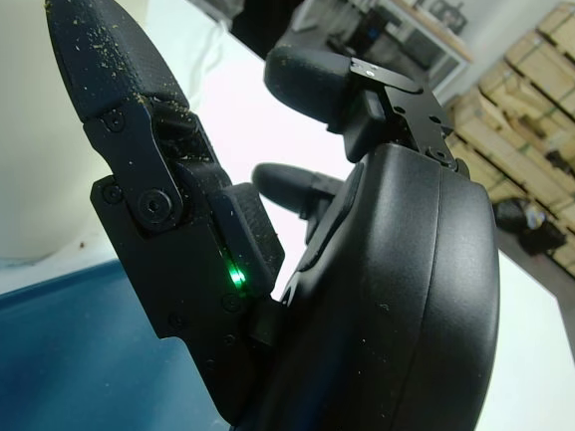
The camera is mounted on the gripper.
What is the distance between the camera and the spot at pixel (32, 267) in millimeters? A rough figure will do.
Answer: 177 mm
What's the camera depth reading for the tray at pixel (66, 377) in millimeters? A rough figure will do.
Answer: 152 mm
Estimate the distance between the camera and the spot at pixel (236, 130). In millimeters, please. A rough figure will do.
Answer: 361 mm
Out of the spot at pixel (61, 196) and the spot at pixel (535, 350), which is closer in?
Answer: the spot at pixel (61, 196)
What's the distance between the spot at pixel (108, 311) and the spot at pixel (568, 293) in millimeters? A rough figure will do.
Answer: 3543 mm
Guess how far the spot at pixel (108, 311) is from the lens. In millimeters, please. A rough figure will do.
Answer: 181 mm
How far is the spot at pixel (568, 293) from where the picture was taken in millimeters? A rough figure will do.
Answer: 2565 mm
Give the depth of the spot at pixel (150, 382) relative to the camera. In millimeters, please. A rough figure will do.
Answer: 171 mm
